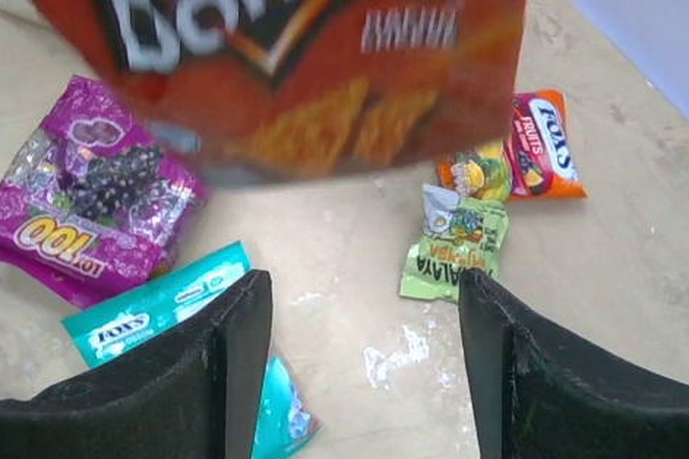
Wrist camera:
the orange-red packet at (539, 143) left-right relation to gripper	right
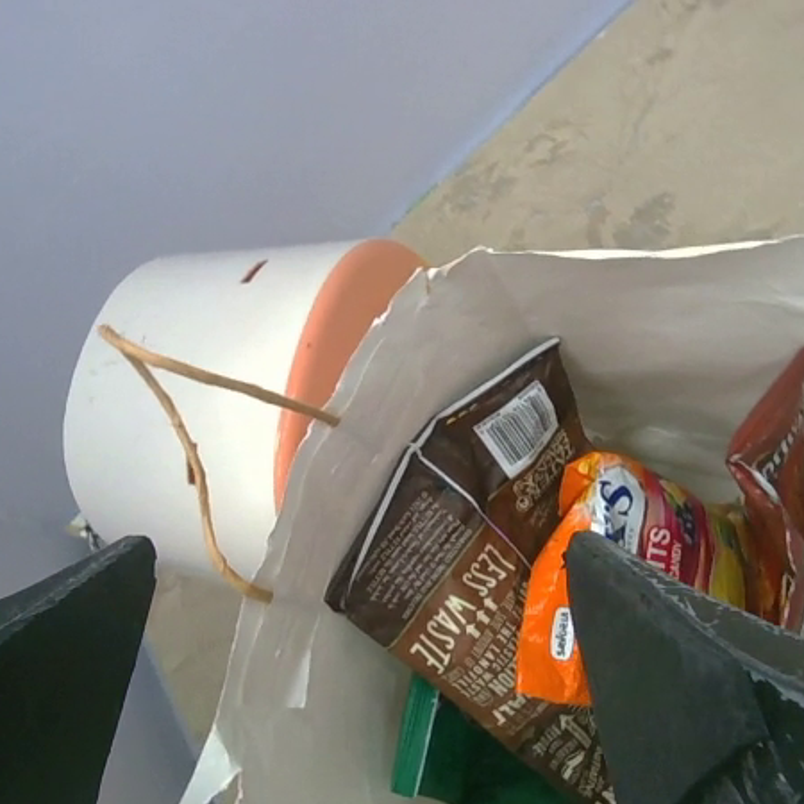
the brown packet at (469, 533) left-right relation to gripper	right
